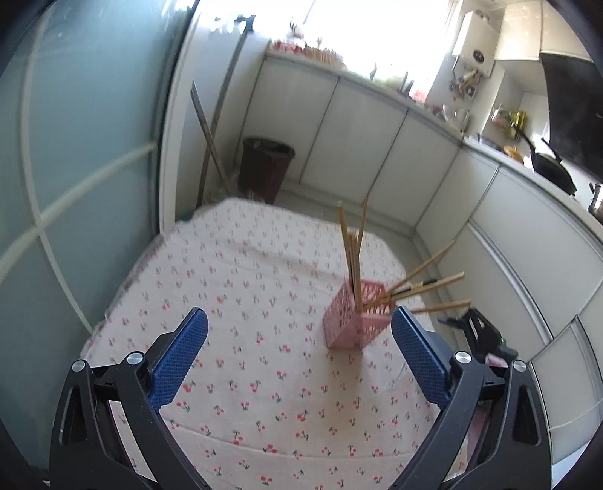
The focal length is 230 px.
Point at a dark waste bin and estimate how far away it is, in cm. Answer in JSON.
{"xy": [264, 164], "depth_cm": 97.2}
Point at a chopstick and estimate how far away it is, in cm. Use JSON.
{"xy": [463, 303], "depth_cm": 23.9}
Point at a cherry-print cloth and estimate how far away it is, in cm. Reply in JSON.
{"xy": [268, 407], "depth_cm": 24.5}
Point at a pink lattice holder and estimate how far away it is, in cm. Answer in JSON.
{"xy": [348, 329], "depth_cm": 31.6}
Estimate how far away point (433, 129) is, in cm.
103.0
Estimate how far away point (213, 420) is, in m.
0.207
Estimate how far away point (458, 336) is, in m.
0.817
